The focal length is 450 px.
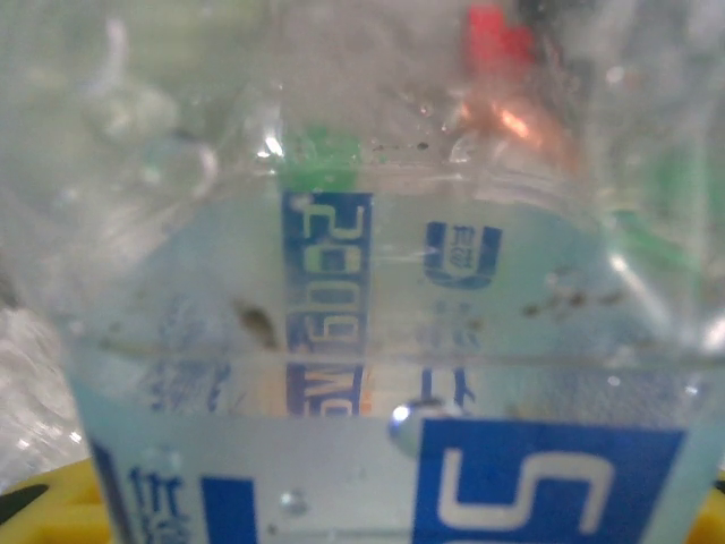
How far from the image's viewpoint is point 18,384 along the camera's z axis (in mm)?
300

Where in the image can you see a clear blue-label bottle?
[374,375]

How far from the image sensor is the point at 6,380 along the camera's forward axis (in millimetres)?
300

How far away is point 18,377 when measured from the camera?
30.1cm

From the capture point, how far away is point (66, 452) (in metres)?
0.29

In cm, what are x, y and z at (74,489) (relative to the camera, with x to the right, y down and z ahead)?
(-4.2, 3.1, 6.2)

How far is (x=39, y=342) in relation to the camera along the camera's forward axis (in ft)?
1.01

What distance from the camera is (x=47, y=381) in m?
0.30

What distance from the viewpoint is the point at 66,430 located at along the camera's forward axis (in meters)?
0.30

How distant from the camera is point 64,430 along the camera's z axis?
29.7 cm

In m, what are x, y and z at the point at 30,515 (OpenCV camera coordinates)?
(-0.046, 0.033, 0.059)
